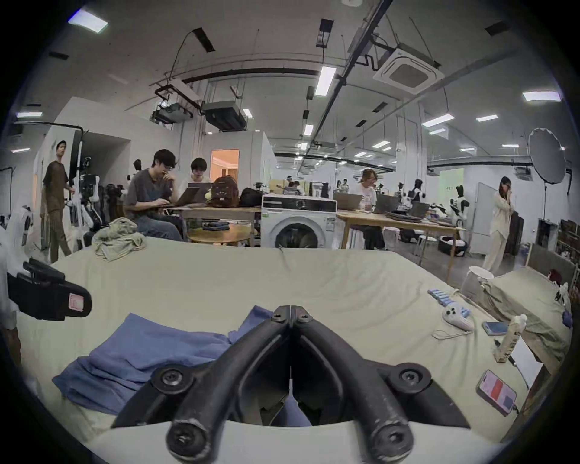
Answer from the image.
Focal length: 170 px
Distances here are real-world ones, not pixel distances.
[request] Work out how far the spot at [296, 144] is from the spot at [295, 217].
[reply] It comes to 7.03 m.
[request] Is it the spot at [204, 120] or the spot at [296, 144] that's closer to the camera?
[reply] The spot at [204, 120].
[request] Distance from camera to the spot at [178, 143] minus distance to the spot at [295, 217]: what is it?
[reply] Close to 3.34 m.
